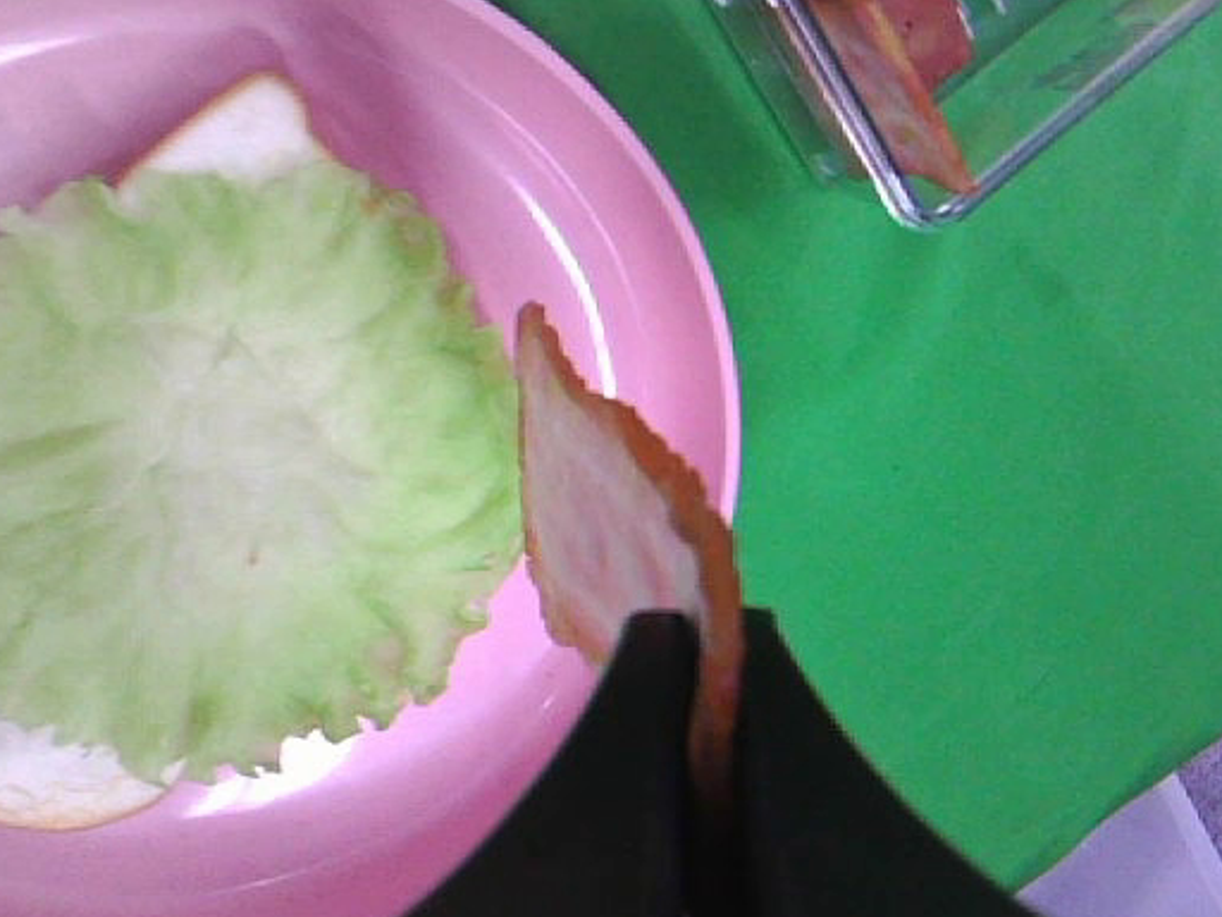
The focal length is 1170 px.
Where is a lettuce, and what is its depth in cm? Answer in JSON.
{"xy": [225, 462], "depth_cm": 21.9}
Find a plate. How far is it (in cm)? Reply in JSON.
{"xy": [87, 29], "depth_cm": 21.2}
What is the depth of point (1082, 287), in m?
0.32
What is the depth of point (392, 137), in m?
0.24
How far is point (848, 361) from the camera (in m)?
0.30
